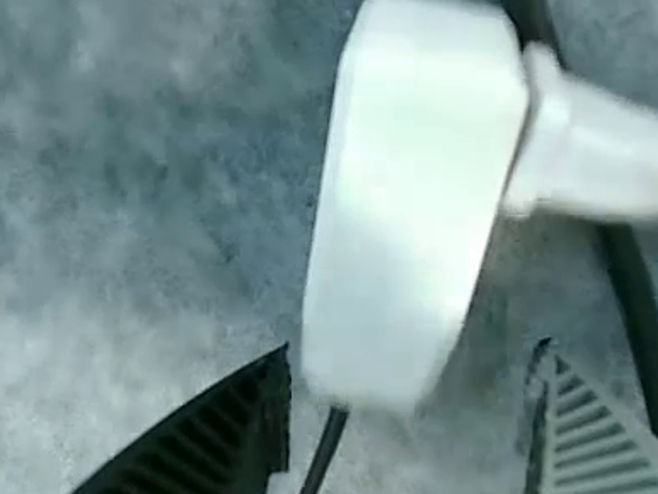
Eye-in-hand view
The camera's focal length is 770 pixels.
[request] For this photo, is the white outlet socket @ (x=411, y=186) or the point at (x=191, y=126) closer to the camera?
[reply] The nearer one is the white outlet socket @ (x=411, y=186).
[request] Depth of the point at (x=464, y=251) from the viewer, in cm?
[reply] Roughly 10.9 cm.
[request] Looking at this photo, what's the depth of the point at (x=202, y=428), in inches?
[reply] About 4.4 in from the camera.
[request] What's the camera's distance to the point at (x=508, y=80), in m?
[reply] The point at (x=508, y=80) sits about 0.102 m away.
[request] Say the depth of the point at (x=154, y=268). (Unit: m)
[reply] The camera is 0.154 m from the point at (x=154, y=268).
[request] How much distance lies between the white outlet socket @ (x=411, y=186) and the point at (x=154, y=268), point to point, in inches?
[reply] Straight line: 2.7 in.
